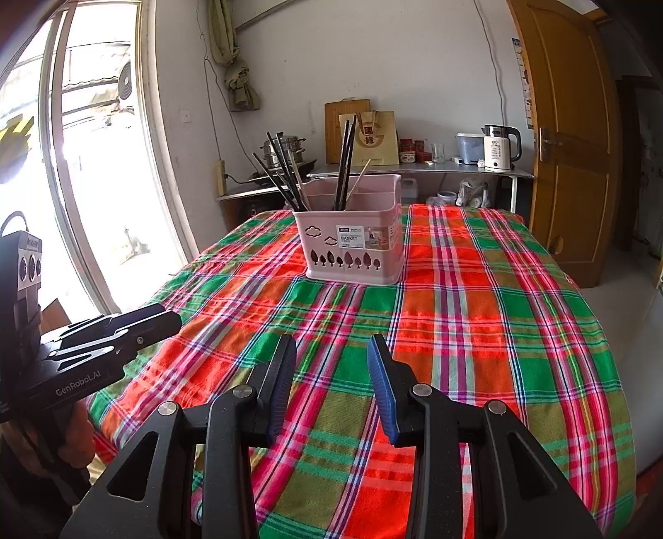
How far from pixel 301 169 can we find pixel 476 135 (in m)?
1.03

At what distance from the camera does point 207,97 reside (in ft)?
3.93

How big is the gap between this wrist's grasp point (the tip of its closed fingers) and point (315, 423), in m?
0.11

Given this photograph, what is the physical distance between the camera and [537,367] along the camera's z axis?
182 mm

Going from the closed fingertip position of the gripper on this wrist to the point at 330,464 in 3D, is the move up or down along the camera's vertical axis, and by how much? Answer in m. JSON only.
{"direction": "down", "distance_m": 0.109}

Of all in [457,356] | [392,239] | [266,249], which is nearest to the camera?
[457,356]

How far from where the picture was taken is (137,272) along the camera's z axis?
241.9 centimetres

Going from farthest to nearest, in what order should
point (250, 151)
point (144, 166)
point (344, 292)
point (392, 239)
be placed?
point (250, 151) → point (144, 166) → point (344, 292) → point (392, 239)

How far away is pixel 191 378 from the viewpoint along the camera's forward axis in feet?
0.82

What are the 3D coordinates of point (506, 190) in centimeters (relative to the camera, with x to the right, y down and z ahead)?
(105.3, -52.0, 118.0)

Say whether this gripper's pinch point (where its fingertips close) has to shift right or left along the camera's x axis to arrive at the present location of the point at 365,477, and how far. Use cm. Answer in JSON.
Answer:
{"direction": "right", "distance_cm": 2.6}

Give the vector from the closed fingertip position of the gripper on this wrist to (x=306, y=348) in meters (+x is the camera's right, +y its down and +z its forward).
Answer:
(-0.027, 0.042, 0.146)

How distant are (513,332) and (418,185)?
147.3cm

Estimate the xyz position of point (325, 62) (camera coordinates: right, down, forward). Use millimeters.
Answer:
(-23, -1448, 1260)

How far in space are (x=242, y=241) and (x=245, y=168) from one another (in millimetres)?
1346

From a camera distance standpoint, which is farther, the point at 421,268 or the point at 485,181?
the point at 485,181

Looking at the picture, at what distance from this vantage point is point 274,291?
38.2 centimetres

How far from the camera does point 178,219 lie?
1.31 m

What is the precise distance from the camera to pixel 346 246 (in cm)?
35.2

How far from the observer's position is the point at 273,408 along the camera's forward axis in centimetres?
7.4

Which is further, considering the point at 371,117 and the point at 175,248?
the point at 175,248

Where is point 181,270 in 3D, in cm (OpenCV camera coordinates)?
(-33.5, -1.6, 51.0)

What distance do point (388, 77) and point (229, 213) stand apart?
4.601 ft

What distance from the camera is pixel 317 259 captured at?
1.281ft

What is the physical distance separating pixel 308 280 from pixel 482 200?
1442mm

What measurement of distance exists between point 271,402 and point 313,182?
38.8cm

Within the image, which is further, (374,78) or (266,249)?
(374,78)
